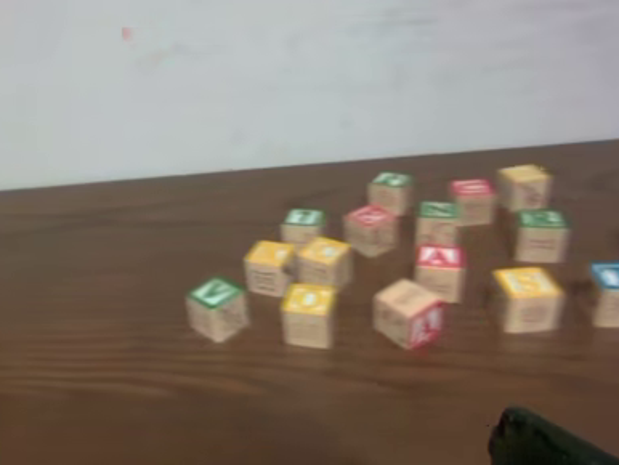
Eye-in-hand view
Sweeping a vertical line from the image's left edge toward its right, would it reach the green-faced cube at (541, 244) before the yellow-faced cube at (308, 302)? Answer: no
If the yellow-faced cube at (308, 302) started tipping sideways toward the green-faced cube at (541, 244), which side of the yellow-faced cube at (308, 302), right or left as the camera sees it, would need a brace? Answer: right
